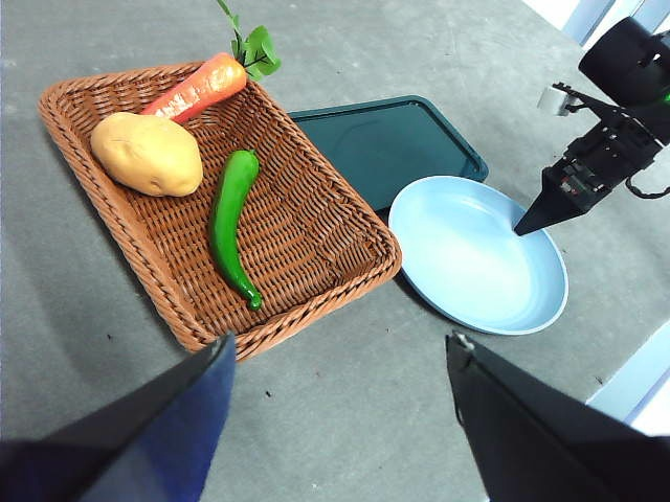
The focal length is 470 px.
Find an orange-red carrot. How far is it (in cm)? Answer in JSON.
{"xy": [197, 88], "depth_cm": 44.3}
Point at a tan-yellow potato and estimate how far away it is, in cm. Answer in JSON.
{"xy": [148, 155], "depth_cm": 37.5}
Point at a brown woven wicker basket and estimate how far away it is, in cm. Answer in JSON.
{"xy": [325, 242], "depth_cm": 43.7}
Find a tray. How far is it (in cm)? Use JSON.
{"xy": [389, 141], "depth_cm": 58.7}
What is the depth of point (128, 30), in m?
0.57
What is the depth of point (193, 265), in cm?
39.0
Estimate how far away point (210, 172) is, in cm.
45.6
